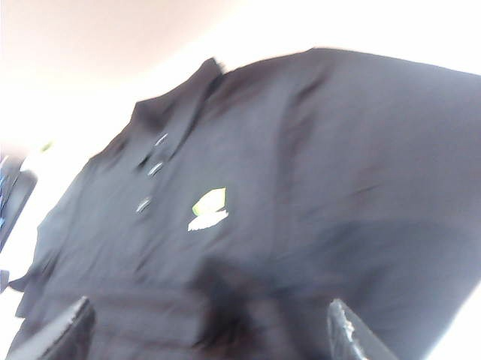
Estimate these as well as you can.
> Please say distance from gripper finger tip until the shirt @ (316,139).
The shirt @ (316,139) is 19.2 centimeters away.
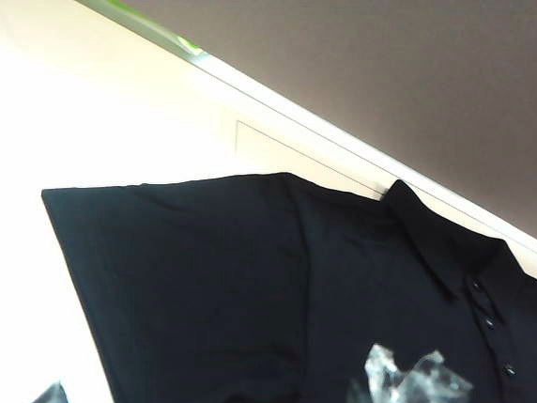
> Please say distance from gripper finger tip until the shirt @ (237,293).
The shirt @ (237,293) is 16.2 centimeters away.
